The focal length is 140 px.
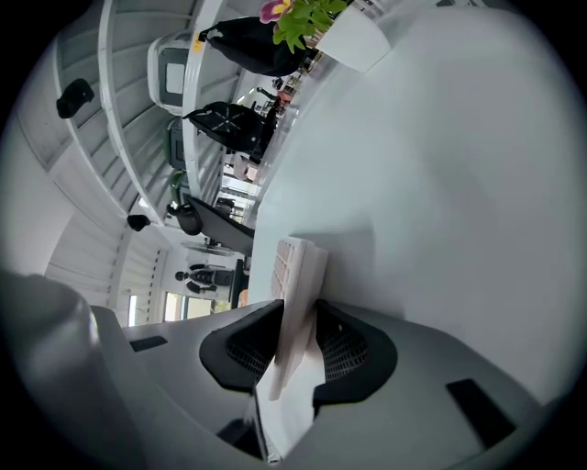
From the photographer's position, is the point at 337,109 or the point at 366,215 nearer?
the point at 366,215

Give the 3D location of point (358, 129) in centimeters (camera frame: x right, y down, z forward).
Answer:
(5.7, -10.0, 10.8)

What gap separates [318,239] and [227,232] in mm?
726

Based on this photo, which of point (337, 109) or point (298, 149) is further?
point (298, 149)

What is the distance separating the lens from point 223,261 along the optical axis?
3.62 meters

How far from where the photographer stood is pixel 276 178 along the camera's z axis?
1.213 ft

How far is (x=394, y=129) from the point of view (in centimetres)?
7.3

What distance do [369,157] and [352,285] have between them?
0.322 feet

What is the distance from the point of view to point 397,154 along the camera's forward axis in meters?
0.07

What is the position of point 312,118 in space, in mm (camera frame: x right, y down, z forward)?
(27, -225, 222)

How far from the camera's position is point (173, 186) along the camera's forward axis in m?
0.71

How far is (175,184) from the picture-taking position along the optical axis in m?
0.70

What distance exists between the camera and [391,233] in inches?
2.87

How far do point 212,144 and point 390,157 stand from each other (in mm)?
987

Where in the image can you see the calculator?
(295, 304)

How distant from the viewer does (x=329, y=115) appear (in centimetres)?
16.3

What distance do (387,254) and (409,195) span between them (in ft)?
0.12

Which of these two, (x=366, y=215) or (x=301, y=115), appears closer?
(x=366, y=215)
